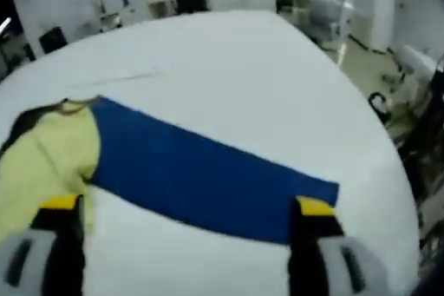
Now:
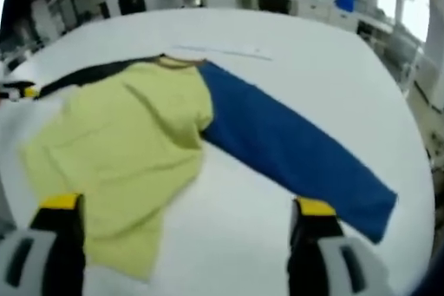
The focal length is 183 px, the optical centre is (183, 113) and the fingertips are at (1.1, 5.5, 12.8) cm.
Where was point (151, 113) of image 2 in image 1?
[52, 167]
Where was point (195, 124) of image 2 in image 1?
[79, 174]
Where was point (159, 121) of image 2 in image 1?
[58, 175]
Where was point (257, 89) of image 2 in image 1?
[142, 115]
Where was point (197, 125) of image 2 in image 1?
[81, 174]
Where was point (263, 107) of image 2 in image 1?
[148, 133]
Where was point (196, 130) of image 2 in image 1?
[81, 179]
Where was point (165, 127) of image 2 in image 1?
[62, 179]
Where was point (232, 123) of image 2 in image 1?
[118, 160]
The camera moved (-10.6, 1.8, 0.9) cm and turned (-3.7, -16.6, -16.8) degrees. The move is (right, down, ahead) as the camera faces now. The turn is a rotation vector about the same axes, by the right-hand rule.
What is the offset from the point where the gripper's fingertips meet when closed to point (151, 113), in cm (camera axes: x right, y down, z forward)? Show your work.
Same point in image 1: (52, 167)
Lens distortion: too large to triangulate
Depth by eye ≈ 29.4 cm
Right of the camera = (x − centre x) × depth ÷ focal length = (151 − 183) × 29.4 ÷ 183 = -5.1 cm
Down from the camera = (y − centre y) × depth ÷ focal length = (113 − 113) × 29.4 ÷ 183 = 0.0 cm
From the fingertips = (right, down, depth) − fingertips = (-5.1, 0.0, 29.4) − (1.1, 5.5, 12.8) = (-6.2, -5.5, 16.6) cm
Between the fingers? no
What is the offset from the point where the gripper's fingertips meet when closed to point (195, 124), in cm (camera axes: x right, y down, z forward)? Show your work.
Same point in image 1: (79, 174)
Lens distortion: too large to triangulate
Depth by eye ≈ 23.2 cm
Right of the camera = (x − centre x) × depth ÷ focal length = (195 − 183) × 23.2 ÷ 183 = 1.5 cm
Down from the camera = (y − centre y) × depth ÷ focal length = (124 − 113) × 23.2 ÷ 183 = 1.4 cm
From the fingertips = (right, down, depth) − fingertips = (1.5, 1.4, 23.2) − (1.1, 5.5, 12.8) = (0.4, -4.1, 10.4) cm
Between the fingers? no
